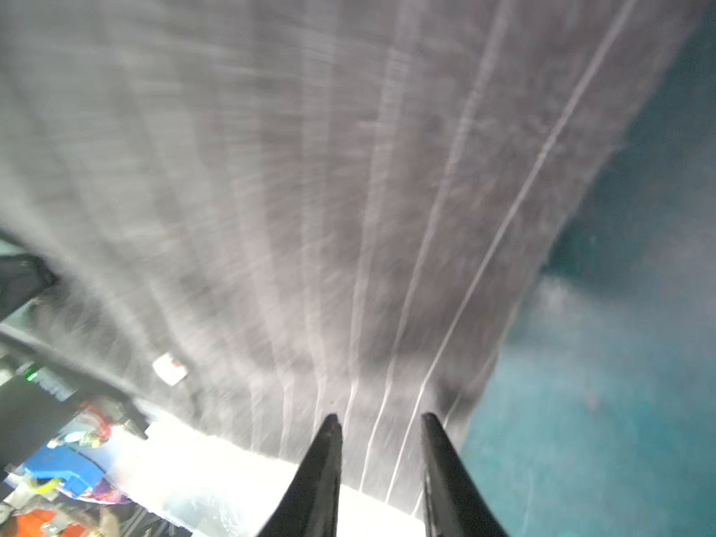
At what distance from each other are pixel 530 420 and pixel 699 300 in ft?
0.216

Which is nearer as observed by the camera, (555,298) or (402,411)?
(555,298)

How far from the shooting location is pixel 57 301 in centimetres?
15.7

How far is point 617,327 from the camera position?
0.081m

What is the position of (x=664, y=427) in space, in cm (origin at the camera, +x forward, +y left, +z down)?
(9.1, -9.7, 4.7)

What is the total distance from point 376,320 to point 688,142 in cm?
8.5

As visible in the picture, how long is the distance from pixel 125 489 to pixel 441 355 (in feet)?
2.825

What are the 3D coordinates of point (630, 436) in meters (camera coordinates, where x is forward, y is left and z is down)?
(0.099, -0.092, 0.053)

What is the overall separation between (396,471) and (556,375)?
0.094m

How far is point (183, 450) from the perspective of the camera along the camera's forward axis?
32.5 cm

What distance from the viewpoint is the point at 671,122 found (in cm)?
5.4

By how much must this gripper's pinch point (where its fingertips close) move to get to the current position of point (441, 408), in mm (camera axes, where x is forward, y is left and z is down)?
(19, -29, 2)

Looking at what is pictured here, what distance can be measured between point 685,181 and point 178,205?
119 millimetres

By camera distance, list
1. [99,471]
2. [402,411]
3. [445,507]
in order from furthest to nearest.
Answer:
[99,471] → [402,411] → [445,507]

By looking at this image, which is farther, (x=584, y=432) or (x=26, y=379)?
(x=26, y=379)

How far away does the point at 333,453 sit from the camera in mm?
82

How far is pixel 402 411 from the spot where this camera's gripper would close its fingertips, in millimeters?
32

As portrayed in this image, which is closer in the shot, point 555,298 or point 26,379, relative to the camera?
point 555,298

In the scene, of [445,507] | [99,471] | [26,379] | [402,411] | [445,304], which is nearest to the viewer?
[445,507]

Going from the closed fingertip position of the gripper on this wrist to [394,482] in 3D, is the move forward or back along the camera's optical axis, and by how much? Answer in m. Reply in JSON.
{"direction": "forward", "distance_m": 0.063}

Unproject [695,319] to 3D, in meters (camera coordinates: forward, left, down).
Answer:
(0.072, -0.085, 0.012)

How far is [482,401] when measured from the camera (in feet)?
0.378

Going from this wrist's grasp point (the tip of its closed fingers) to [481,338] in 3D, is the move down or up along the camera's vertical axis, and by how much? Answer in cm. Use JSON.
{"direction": "up", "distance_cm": 2.7}

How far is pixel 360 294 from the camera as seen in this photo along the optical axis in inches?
3.88

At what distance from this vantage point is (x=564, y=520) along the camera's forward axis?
0.138 m

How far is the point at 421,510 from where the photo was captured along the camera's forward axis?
166 millimetres

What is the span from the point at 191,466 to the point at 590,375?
0.408 metres
